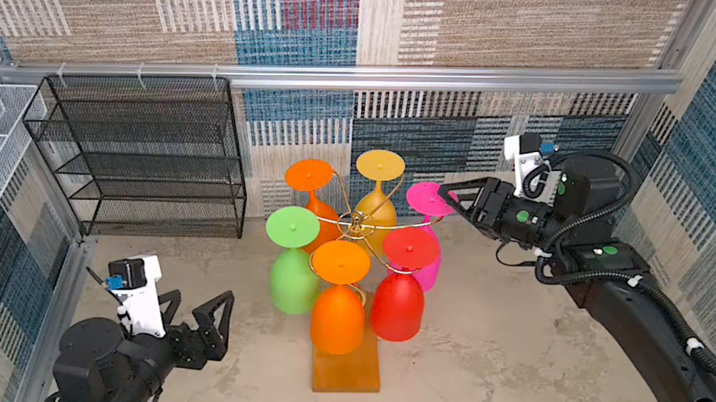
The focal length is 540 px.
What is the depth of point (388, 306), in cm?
78.8
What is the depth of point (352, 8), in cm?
90.0
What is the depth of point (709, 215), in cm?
90.2
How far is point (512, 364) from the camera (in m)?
1.001
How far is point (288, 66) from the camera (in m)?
0.978
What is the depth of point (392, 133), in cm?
110.8
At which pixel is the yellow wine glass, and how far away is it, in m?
(376, 215), 0.901 m
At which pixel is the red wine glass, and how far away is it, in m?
(397, 295), 0.777 m
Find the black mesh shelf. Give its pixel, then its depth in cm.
(133, 156), 112.6 cm
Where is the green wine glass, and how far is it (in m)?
(292, 229), 0.752 m
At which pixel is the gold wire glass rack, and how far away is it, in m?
(354, 220), 0.777 m
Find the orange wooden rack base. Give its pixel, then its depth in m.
(359, 371), 0.970 m
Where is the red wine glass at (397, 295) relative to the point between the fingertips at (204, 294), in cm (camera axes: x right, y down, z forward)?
26.4, 0.5, 7.8
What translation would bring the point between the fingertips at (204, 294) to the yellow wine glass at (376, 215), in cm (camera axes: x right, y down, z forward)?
24.7, -12.4, 20.2
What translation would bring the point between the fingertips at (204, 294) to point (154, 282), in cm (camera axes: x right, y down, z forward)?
-3.4, -1.7, -10.2
